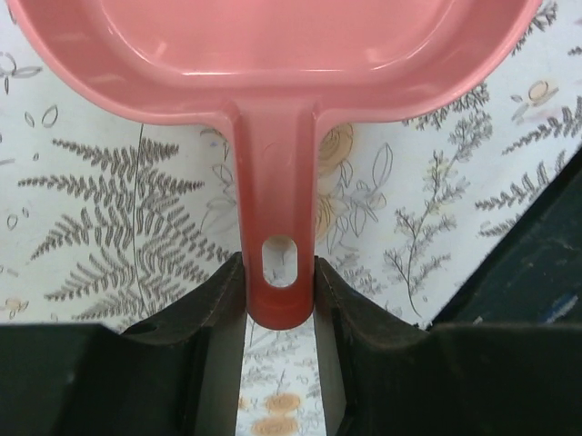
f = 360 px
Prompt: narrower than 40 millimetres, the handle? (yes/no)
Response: yes

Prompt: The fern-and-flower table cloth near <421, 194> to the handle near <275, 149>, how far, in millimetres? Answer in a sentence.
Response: The distance of the fern-and-flower table cloth near <421, 194> from the handle near <275, 149> is about 89 millimetres.

